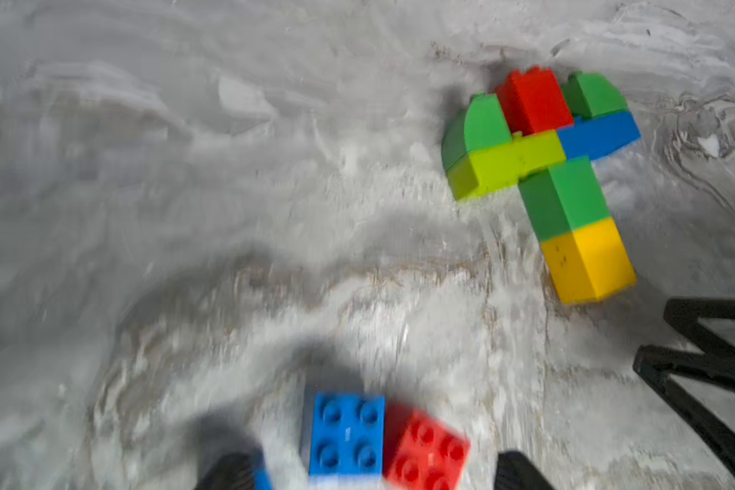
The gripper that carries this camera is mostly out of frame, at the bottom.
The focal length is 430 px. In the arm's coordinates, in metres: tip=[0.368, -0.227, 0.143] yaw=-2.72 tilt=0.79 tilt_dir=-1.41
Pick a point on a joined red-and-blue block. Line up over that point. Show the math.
Joined red-and-blue block: pixel (346, 428)
Spot straight below the gripper: (321, 429)
Gap right in the image: about 0.011 m
Gap up in the image: about 0.000 m
Image right, in the arm's axes = (cos(yaw), sin(yaw)) = (cos(-2.72), sin(-2.72)) = (-0.912, -0.409)
Image up, in the arm's axes = (-sin(yaw), cos(yaw)) = (0.409, -0.912)
Move = gap right * image right + gap up * image up = 0.011 * (-0.912, -0.409) + 0.000 * (0.409, -0.912) = (-0.010, -0.004) m
Target = tip + move = (0.368, -0.227) + (-0.010, -0.004) = (0.358, -0.231) m
Length of the move = sqrt((-0.010)^2 + (-0.004)^2) = 0.011 m
Lined up before the move (within 0.02 m)? 0.011 < 0.02, so yes
